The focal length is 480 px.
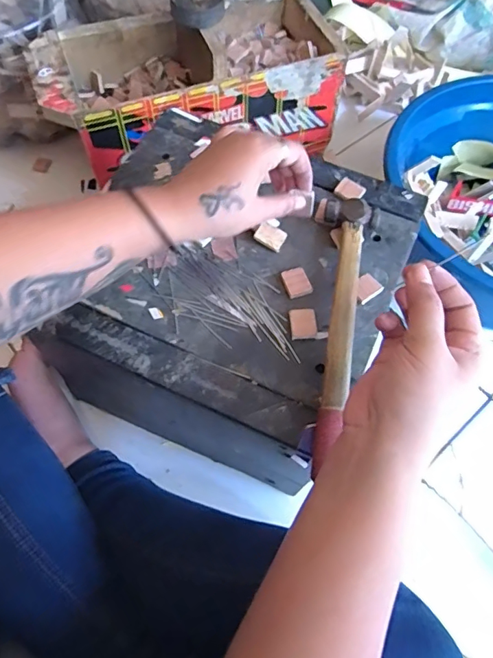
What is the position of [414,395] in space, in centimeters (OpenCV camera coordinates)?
(8.5, 3.4, 24.3)

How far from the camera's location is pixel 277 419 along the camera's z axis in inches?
13.81

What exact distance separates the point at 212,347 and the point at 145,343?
0.052 metres

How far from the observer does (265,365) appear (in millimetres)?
371

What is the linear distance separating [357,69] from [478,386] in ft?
1.819

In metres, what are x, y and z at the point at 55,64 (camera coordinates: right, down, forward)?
(-0.228, -0.315, 0.569)

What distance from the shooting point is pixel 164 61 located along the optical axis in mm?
671

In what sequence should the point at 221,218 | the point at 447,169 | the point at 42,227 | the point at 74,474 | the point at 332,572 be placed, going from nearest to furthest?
the point at 332,572, the point at 42,227, the point at 221,218, the point at 74,474, the point at 447,169

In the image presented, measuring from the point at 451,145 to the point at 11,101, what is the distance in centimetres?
63.6

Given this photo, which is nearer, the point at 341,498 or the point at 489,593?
the point at 341,498

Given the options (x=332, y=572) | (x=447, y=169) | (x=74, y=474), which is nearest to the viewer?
(x=332, y=572)

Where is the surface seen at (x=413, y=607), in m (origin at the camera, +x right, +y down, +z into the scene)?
(0.115, 0.191, 0.328)

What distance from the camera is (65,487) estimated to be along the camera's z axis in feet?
1.376

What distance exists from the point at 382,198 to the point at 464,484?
0.333 metres

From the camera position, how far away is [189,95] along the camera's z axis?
22.32 inches

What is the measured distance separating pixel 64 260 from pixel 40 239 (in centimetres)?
1.9

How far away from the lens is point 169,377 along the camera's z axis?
0.364 metres

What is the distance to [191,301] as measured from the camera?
0.393 meters

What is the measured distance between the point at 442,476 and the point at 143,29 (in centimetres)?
67.9

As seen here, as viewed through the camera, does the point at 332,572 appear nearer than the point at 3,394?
Yes

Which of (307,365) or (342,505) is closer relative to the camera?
(342,505)

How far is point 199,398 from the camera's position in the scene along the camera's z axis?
0.358 meters

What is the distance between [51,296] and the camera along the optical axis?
0.301m
